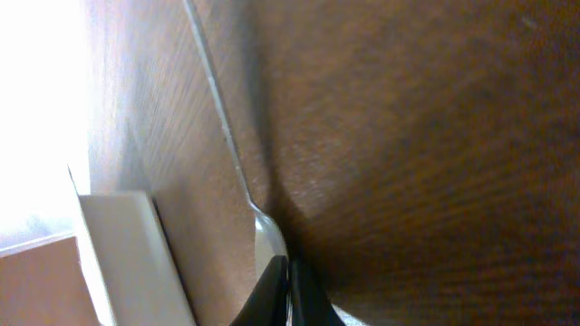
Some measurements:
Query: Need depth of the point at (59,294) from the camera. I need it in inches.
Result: 37.1
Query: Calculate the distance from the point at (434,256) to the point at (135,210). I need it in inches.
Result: 8.1
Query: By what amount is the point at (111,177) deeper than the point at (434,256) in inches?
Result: 12.9
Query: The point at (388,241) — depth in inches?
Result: 2.7
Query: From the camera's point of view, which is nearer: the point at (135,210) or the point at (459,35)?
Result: point at (459,35)
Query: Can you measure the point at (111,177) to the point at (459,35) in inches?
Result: 17.0
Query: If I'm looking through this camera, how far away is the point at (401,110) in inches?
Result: 2.4
